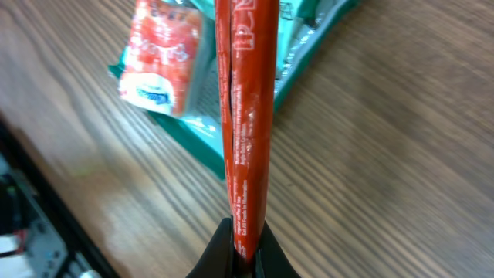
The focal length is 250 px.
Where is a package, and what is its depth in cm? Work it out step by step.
Location: (170, 53)
Edge pixels: (127, 50), (207, 67)
Size in the image = √((207 − 127)² + (67 − 50)²) = 82 px
True size ≈ 5.7 cm
Depth = focal length × true size ÷ size in the image = 250 × 5.7 ÷ 82 = 17.4 cm
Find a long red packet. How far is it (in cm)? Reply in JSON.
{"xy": [245, 16], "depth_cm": 5.1}
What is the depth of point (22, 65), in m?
0.30
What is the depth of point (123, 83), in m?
0.18
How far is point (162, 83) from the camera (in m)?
0.17
